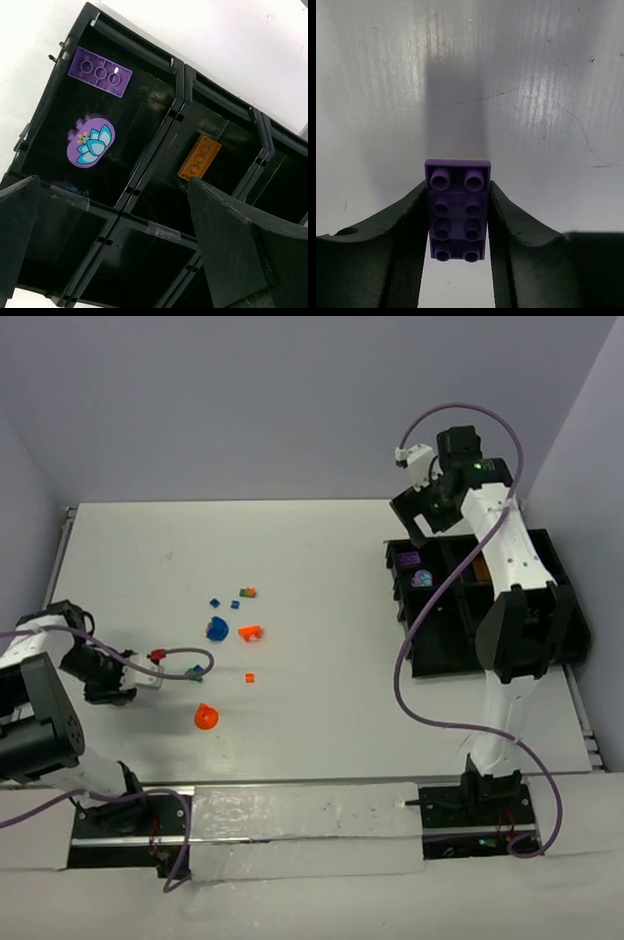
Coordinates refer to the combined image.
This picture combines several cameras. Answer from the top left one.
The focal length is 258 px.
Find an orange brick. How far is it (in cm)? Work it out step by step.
Position in the image: (199, 158)
Edge pixels: (186, 179), (212, 138)
Span in the image = sqrt((212 - 186)^2 + (179 - 138)^2) = 49 px
True span ≈ 6.5 cm
Depth = focal length * true span / span in the image = 258 * 6.5 / 49 = 34.2 cm
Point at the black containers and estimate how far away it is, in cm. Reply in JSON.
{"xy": [179, 73], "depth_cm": 26.8}
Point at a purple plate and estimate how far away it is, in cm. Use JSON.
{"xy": [100, 71], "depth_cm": 27.8}
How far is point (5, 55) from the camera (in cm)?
27.4
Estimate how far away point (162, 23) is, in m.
0.295
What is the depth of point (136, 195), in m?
0.272
